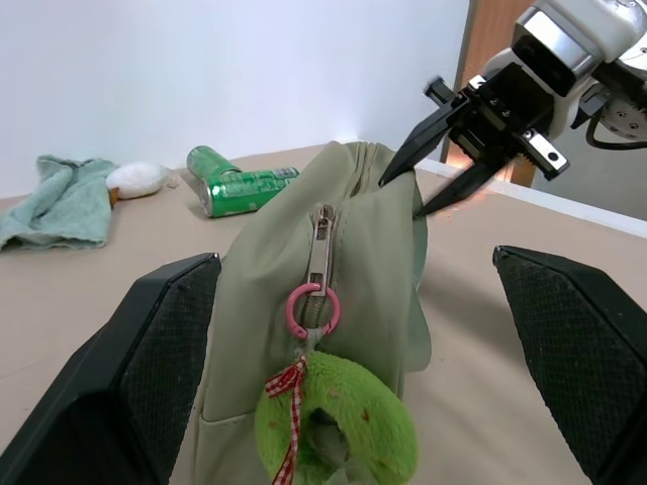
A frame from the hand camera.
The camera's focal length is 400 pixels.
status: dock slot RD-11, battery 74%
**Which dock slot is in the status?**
The dock slot is RD-11.

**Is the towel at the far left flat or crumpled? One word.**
Crumpled

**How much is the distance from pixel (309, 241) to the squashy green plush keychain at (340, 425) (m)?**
0.076m

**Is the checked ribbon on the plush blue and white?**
No, it's red and white.

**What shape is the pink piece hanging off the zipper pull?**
It's a round ring.

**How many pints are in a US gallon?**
There are 8 pints in a US gallon.

